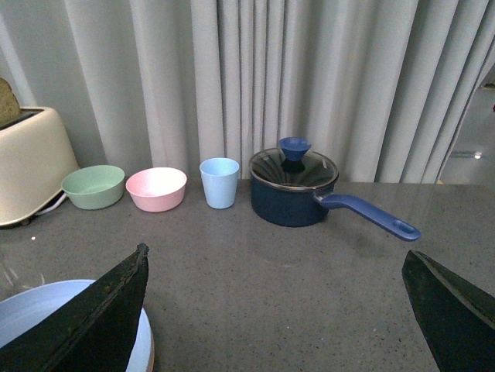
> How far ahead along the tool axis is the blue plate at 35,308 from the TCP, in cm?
17.7
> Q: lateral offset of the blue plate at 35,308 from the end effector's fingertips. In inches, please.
left: 10.7
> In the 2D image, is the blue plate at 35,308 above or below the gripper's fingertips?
below
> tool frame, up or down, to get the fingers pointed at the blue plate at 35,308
down
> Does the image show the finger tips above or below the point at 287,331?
above
